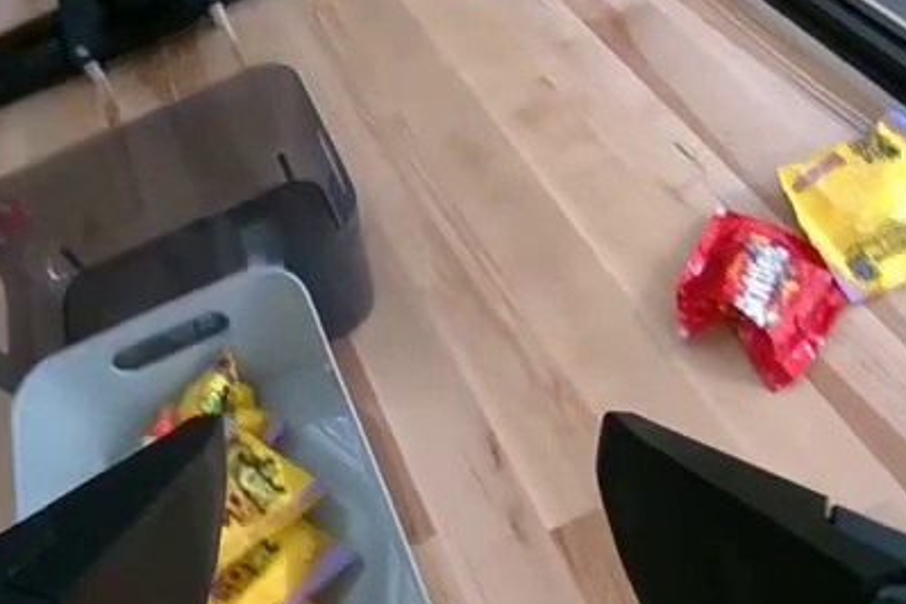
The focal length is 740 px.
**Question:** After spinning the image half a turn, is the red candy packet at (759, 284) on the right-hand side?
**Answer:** no

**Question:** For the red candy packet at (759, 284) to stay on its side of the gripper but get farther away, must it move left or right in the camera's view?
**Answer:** right

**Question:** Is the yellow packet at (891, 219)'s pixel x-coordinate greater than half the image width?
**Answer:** yes

